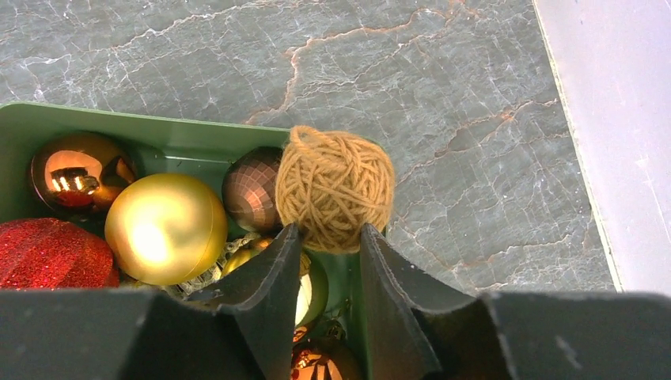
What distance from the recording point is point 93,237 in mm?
146

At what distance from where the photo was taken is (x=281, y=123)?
0.229 metres

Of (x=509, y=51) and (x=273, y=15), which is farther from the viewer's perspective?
(x=509, y=51)

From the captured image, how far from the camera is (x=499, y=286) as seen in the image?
0.236 meters

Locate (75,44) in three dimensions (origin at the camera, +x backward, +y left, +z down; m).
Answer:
(-0.215, 0.164, -0.093)

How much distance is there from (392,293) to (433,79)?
0.717 feet

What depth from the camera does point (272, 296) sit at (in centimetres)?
7.6

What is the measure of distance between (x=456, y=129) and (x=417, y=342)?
0.739 ft

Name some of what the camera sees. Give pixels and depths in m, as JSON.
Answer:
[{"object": "red glitter ball", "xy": [48, 253], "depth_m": 0.131}, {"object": "gold ball", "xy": [165, 228], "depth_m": 0.157}, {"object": "copper ball", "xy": [74, 169], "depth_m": 0.163}, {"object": "tan yarn ball", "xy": [335, 186], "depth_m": 0.138}]

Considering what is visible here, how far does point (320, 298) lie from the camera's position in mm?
177

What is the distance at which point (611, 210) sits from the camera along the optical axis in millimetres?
291

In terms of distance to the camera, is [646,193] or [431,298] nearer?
[431,298]

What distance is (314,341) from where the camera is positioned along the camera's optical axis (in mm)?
181

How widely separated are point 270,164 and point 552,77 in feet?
0.803

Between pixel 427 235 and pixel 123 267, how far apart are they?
0.179m

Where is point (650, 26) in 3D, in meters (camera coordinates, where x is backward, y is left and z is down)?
(-0.244, -0.227, -0.118)

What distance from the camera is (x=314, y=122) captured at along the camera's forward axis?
23.4 cm
